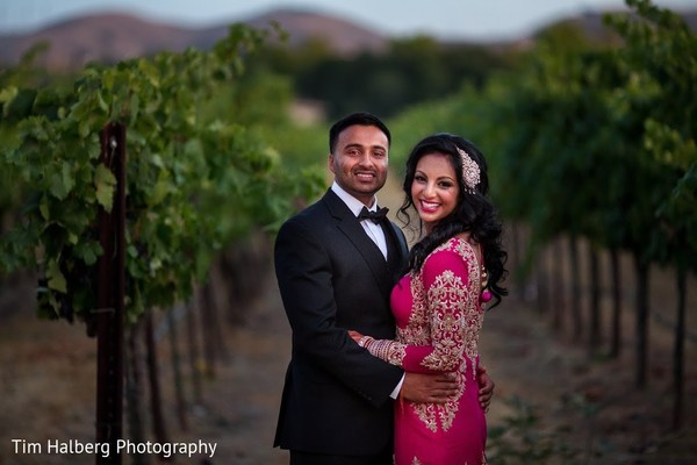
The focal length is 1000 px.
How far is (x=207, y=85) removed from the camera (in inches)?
279

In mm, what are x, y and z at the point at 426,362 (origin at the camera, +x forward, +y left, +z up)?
(4066, -318, -525)

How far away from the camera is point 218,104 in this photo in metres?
17.0

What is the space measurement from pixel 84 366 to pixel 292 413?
1009 cm

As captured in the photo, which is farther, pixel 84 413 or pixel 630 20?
pixel 84 413

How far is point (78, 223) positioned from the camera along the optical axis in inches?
199

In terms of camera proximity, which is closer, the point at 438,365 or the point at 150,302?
the point at 438,365

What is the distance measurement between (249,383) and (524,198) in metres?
5.28

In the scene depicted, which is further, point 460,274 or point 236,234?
point 236,234

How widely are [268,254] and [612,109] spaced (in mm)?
20228

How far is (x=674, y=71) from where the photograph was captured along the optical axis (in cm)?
697

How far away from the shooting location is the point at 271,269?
30.2 m

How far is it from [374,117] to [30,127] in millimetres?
1839

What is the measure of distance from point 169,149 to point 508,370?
28.7 ft

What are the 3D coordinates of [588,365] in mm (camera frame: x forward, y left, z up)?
(13242, -3166, -1756)

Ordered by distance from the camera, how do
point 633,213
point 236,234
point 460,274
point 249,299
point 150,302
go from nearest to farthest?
1. point 460,274
2. point 150,302
3. point 633,213
4. point 236,234
5. point 249,299

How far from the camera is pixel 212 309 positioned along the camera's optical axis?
1448 cm

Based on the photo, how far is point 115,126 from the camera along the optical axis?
5148mm

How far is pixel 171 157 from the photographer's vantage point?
246 inches

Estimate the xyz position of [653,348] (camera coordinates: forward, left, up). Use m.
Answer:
(13.77, -4.18, -1.59)

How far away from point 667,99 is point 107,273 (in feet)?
15.7

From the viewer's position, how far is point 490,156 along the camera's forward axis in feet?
61.5

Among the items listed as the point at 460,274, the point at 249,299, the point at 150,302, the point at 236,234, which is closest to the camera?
the point at 460,274
